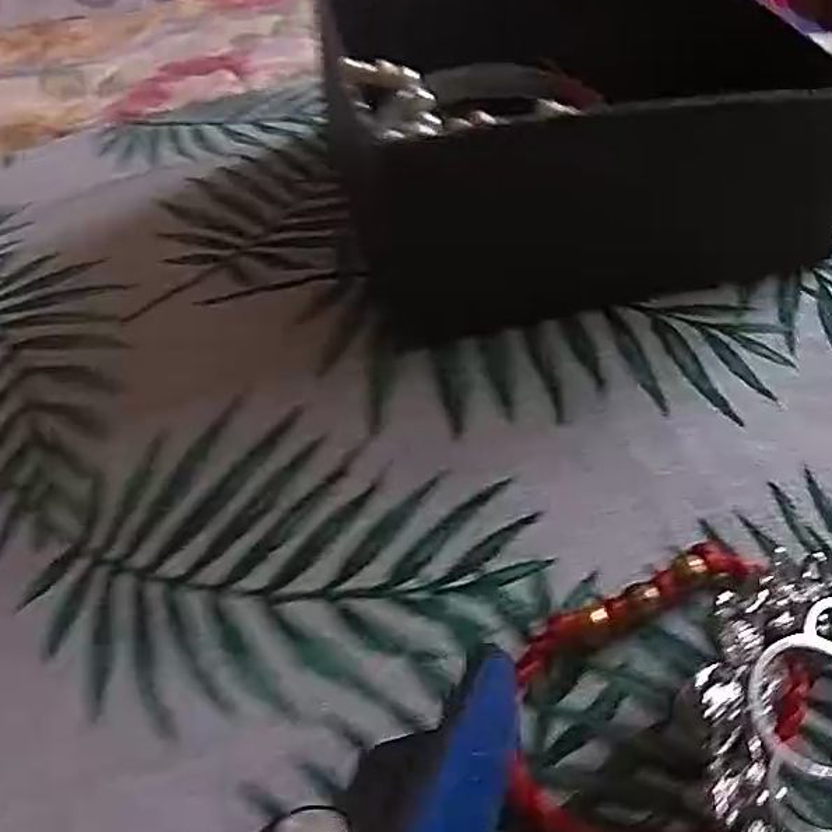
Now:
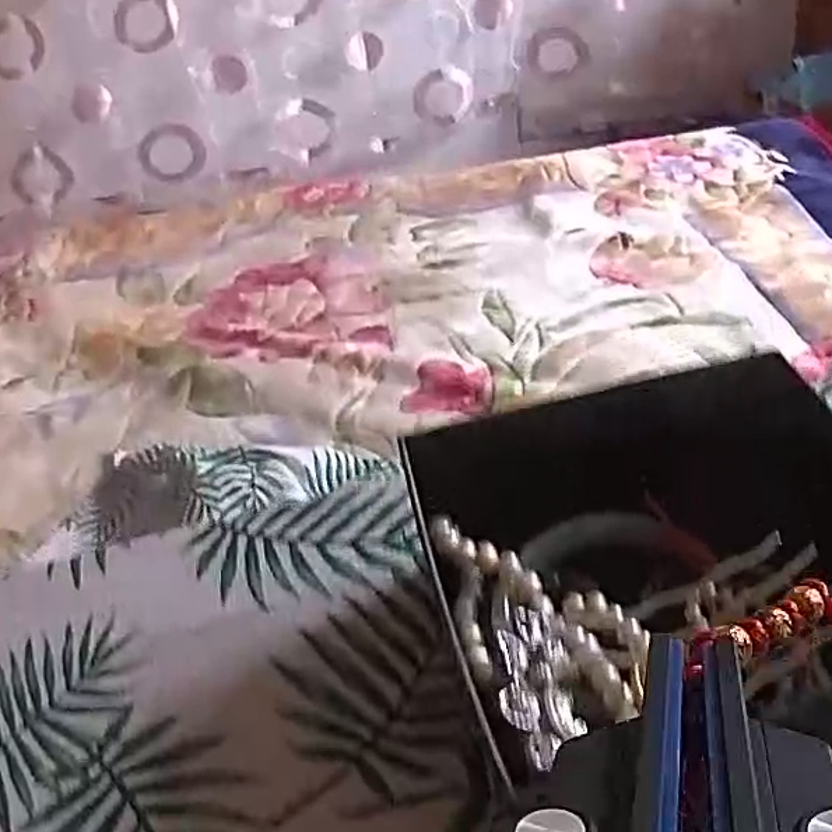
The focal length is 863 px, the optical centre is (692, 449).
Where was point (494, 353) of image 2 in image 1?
hidden
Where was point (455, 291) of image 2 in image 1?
hidden
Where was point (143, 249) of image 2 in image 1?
[67, 49]
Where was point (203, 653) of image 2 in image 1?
[92, 206]
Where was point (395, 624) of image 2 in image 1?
[284, 168]
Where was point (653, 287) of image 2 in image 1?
hidden
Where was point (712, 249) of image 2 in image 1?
hidden
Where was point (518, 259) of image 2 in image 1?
hidden
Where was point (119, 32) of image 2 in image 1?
out of view
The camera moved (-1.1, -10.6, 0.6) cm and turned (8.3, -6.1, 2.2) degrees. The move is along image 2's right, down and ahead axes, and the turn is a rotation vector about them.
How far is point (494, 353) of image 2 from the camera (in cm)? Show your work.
In image 1: hidden, so can't triangulate
Depth ≈ 90.0 cm
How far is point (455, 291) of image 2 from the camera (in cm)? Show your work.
In image 1: hidden, so can't triangulate
Depth ≈ 101.1 cm
